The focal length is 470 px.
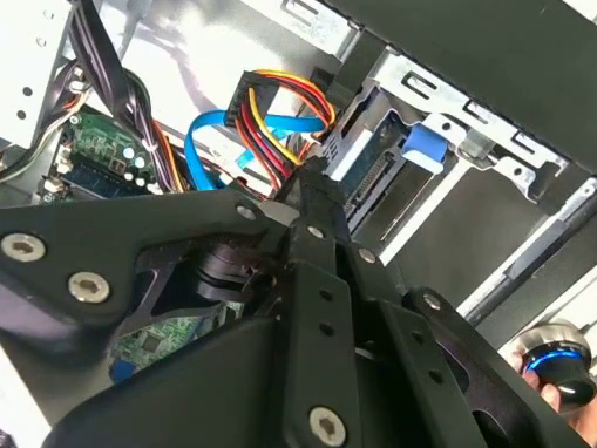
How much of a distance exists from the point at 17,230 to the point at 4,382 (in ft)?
0.075

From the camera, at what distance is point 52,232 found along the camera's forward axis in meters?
0.074

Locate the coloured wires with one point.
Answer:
[263, 131]

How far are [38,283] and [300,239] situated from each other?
65 millimetres

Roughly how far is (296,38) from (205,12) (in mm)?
61

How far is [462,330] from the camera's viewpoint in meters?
0.113

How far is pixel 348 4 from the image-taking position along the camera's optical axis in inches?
5.55

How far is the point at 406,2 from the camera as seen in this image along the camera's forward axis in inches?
5.54

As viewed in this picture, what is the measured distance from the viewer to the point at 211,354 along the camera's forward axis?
0.074m

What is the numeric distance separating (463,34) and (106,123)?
0.847ft

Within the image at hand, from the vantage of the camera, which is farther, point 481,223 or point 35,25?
point 481,223

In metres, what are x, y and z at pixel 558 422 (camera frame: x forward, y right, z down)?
(0.094, 0.052, 0.040)

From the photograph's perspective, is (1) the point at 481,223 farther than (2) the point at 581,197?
Yes

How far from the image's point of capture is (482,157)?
0.625 ft

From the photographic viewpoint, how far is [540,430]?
0.294ft

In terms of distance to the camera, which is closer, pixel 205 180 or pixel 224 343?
pixel 224 343

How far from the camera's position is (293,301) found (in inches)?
3.32

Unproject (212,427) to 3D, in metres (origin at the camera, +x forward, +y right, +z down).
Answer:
(0.063, -0.012, 0.028)

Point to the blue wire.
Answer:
[195,131]
